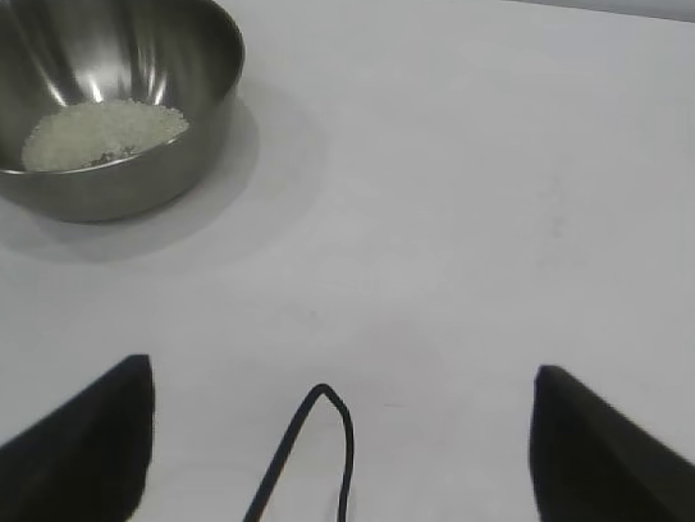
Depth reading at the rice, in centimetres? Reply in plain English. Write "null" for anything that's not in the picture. Approximately 38.8 centimeters.
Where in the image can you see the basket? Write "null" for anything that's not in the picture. null
